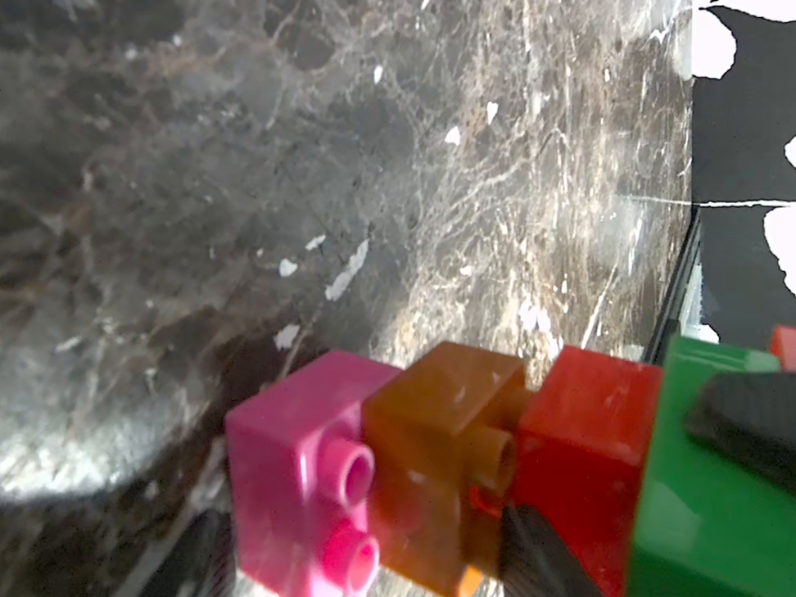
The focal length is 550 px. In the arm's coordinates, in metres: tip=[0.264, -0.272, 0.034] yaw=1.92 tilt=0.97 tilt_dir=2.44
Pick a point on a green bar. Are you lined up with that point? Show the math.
Green bar: pixel (716, 525)
Where the gripper would land if it went straight down: (356, 529)
Offset right in the image: about 0.011 m
Offset up in the image: about 0.014 m
Image right, in the arm's axes = (cos(yaw), sin(yaw)) = (cos(1.92), sin(1.92)) = (-0.342, 0.940)
Image up, in the arm's axes = (-sin(yaw), cos(yaw)) = (-0.940, -0.342)
Move = offset right * image right + offset up * image up = 0.011 * (-0.342, 0.940) + 0.014 * (-0.940, -0.342) = (-0.017, 0.006) m
Goal = tip + move = (0.264, -0.272) + (-0.017, 0.006) = (0.247, -0.266) m
Length of the move = sqrt((-0.017)^2 + 0.006^2) = 0.018 m
Lined up (within 0.02 m)? 0.018 < 0.02, so yes
